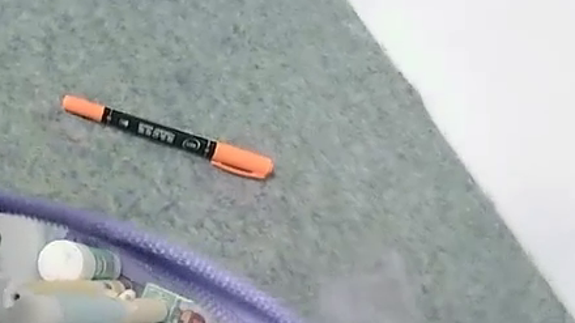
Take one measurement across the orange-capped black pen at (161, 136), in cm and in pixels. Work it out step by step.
Physical size ≈ 14.3 cm
Endpoints: (61, 104), (273, 172)
Size in the image = √((273 − 61)² + (172 − 104)²) = 223 px
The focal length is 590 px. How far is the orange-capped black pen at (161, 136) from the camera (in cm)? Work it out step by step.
Depth = focal length × physical size ÷ size in the image = 590 × 14.3 ÷ 223 = 37.8 cm
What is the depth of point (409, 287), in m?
0.396
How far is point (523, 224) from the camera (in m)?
0.443
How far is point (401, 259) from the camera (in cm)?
40.4
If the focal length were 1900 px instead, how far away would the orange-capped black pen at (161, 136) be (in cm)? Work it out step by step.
Depth = focal length × physical size ÷ size in the image = 1900 × 14.3 ÷ 223 = 121.8 cm
